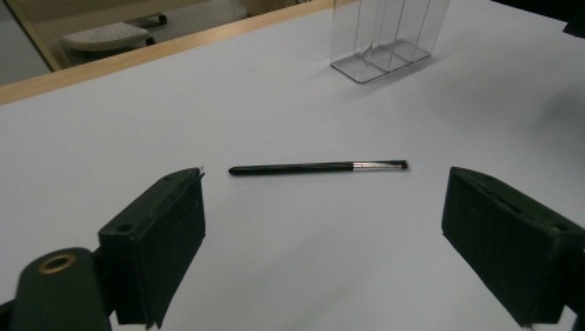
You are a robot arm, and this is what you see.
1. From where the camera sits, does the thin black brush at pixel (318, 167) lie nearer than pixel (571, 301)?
No.
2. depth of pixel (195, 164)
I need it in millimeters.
257 millimeters.
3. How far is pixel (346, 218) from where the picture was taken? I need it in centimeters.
21.8 centimeters.
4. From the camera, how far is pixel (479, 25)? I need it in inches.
17.4 inches.
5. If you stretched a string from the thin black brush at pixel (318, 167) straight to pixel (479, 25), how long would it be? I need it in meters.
0.385 meters.
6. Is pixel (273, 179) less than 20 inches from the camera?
Yes.
